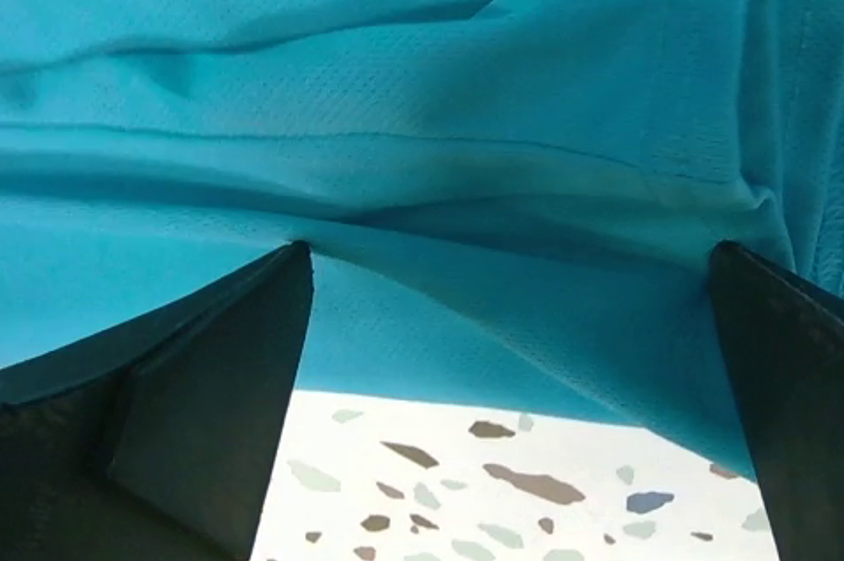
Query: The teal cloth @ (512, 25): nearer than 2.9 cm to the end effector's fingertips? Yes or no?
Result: no
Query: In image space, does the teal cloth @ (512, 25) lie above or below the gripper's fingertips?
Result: above
